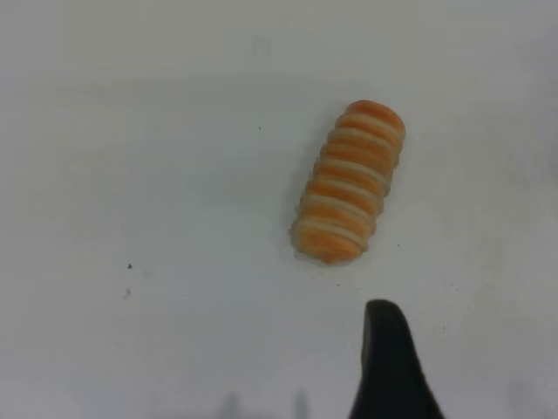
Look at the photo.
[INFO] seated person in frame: No.
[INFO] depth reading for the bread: 0.38 m.
